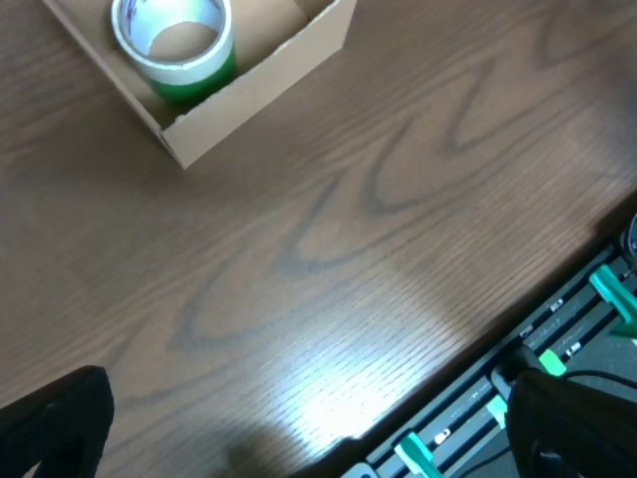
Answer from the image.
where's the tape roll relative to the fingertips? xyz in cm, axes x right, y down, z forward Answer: [-9.3, -16.0, 24.3]
